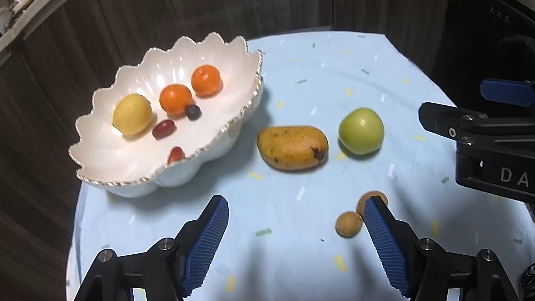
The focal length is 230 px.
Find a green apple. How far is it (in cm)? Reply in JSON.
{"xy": [361, 130], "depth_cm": 21.4}
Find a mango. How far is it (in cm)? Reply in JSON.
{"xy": [292, 147], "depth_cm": 21.4}
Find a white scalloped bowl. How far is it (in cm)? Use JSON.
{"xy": [239, 72], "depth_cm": 30.6}
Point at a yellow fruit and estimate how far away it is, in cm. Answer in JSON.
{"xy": [131, 114], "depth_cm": 24.4}
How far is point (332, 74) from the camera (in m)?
0.335
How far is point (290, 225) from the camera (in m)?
0.195
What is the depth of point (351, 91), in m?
0.306
